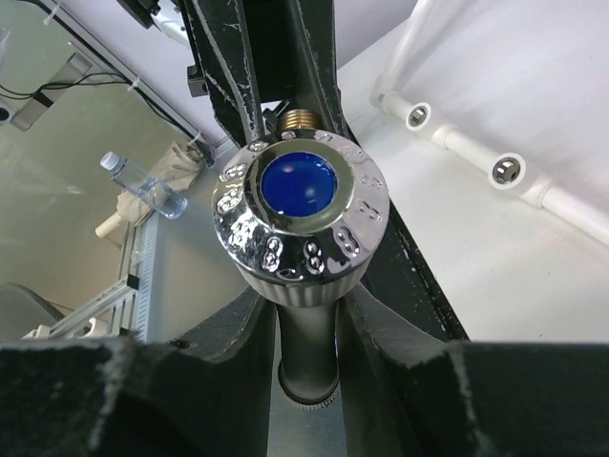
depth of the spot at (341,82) Somewhere near 0.725 meters.
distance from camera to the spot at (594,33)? Approximately 0.455 meters.
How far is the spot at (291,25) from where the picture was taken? Somewhere near 0.159 meters.
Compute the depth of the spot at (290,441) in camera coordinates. About 0.409 meters.
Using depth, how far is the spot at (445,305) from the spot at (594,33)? ~0.389 meters
